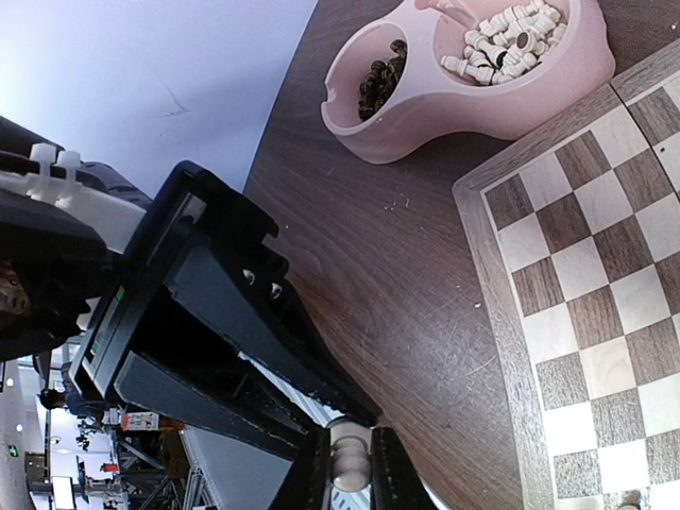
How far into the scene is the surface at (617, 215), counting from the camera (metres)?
0.166 metres
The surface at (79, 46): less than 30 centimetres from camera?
no
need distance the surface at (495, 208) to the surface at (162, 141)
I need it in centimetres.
59.4 centimetres
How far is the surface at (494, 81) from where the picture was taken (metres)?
0.240 metres
